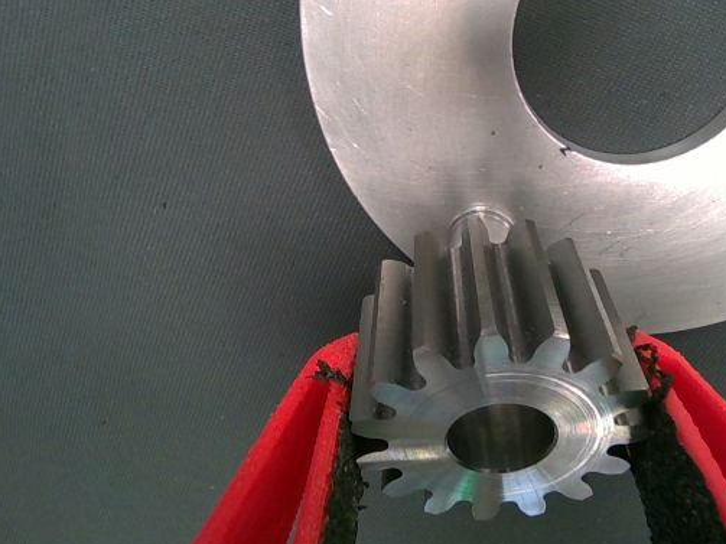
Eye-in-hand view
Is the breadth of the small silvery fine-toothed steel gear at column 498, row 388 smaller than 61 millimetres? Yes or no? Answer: yes
